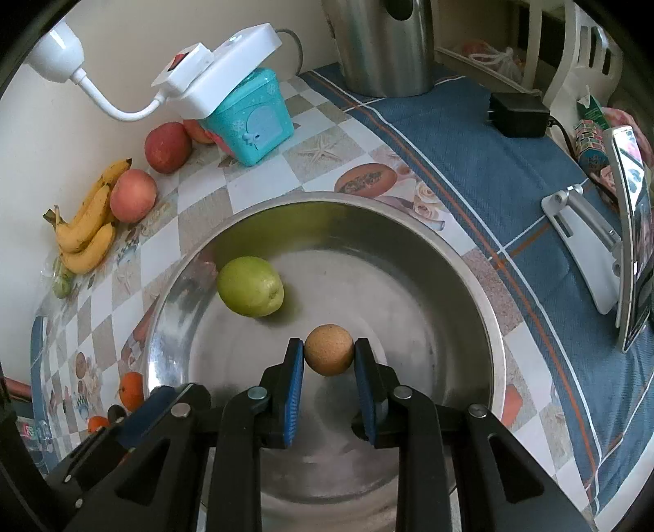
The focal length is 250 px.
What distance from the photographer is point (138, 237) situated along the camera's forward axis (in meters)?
0.254

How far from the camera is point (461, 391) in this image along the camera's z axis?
117mm

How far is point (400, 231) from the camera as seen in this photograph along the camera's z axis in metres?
0.141

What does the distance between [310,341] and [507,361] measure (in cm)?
12.6

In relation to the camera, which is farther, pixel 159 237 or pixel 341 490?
pixel 159 237

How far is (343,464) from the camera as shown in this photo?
12.8cm

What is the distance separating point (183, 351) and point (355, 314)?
0.138m

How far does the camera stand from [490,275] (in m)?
0.146

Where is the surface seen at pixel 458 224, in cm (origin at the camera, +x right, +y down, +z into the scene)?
(9.8, -4.2, 16.4)

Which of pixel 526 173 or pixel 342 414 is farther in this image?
pixel 526 173

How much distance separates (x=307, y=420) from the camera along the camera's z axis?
14.4 centimetres

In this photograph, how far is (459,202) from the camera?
170 mm

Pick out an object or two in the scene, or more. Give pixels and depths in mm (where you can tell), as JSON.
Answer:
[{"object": "blue cloth", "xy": [470, 156], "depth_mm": 183}, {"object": "small tan round fruit", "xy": [329, 349], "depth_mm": 116}, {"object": "stand", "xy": [587, 255]}, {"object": "black adapter", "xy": [517, 115]}, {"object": "green mango", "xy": [250, 285], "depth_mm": 148}, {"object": "steel bowl", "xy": [436, 293], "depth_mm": 137}]

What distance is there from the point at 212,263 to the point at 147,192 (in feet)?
0.613

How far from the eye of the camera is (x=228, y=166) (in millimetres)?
252

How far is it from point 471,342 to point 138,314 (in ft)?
0.956

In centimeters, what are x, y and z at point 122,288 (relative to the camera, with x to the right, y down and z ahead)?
(-24.7, 0.8, 23.1)

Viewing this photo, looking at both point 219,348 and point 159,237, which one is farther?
point 159,237
